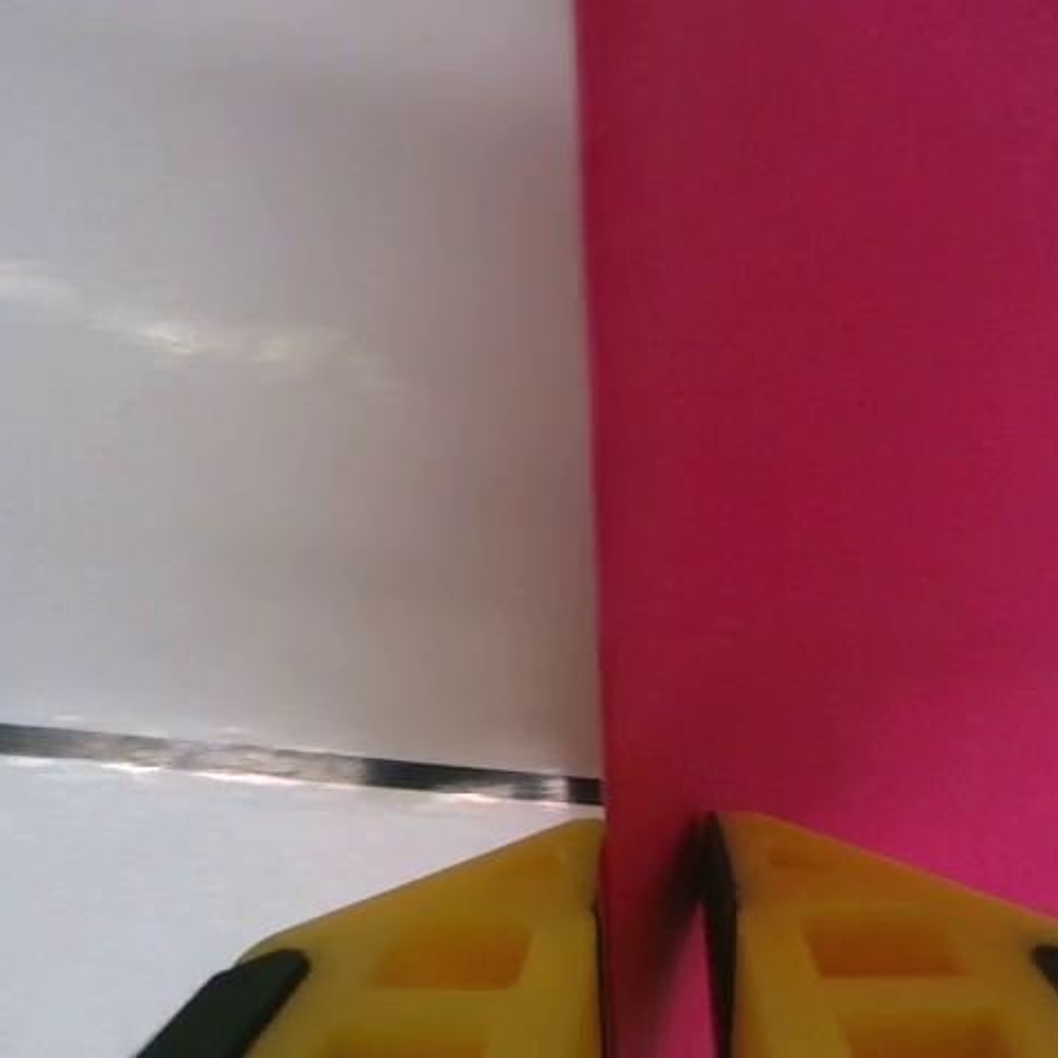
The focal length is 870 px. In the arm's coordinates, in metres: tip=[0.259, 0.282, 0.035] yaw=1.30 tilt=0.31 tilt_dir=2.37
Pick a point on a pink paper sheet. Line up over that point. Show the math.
Pink paper sheet: at (851, 199)
Going straight down, the gripper lands at: (644, 784)
Error right in the picture ≈ 0.027 m
Error up in the picture ≈ 0.070 m
Picture right, in the arm's axes = (cos(yaw), sin(yaw)) = (cos(1.30), sin(1.30)) = (0.267, 0.964)
Picture up, in the arm's axes = (-sin(yaw), cos(yaw)) = (-0.964, 0.267)
Move = error right × picture right + error up × picture up = 0.027 × (0.267, 0.964) + 0.070 × (-0.964, 0.267) = (-0.060, 0.045) m
New position = tip + move = (0.259, 0.282) + (-0.060, 0.045) = (0.199, 0.327) m
Distance to move = √((-0.060)² + 0.045²) = 0.075 m
Lined up before the move (within 0.02 m)? 0.075 ≥ 0.02, so no
